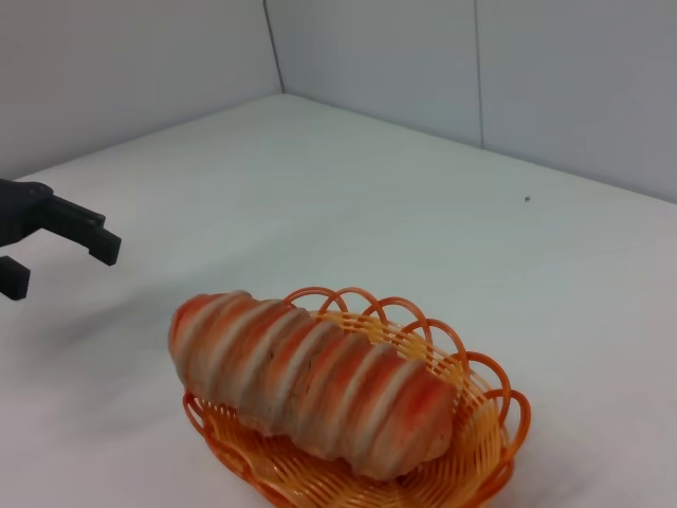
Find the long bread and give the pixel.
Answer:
(312,384)

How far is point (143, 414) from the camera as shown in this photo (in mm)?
368

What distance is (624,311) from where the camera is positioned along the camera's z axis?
0.378 metres

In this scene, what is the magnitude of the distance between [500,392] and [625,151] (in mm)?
287

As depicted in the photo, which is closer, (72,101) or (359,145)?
(359,145)

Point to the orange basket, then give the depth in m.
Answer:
[481,445], 0.284 m

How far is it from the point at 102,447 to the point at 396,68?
1.645 ft

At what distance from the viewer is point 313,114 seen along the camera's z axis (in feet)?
2.756

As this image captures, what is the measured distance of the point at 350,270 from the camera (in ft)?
1.546

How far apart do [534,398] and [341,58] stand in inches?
22.12

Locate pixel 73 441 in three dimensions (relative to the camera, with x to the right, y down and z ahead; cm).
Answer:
(-15.0, 10.3, 35.8)

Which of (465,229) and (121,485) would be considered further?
(465,229)

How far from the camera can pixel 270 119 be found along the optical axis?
0.854 metres

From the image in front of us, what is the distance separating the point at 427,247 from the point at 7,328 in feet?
1.045

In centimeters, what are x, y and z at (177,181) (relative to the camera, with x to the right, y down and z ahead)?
(-18.4, -8.1, 70.1)

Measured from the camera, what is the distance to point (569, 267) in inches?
16.84

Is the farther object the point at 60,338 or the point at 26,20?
the point at 26,20

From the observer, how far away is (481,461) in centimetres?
27.8

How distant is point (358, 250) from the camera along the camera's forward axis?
497 mm
